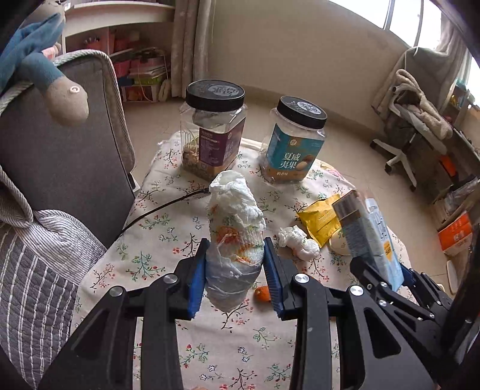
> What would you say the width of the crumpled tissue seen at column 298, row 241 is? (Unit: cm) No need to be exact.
That'd be about 4 centimetres.
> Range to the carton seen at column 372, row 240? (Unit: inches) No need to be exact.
Looks like 5 inches.
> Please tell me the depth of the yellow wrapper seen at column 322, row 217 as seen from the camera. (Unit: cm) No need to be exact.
Maybe 30 centimetres.
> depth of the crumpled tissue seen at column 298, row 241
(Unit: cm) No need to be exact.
That's 26 centimetres.
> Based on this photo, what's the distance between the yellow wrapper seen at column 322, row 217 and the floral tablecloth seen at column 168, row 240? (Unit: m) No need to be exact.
Just about 0.26 metres.
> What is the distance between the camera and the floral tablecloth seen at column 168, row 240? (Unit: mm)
I'd estimate 262 millimetres.
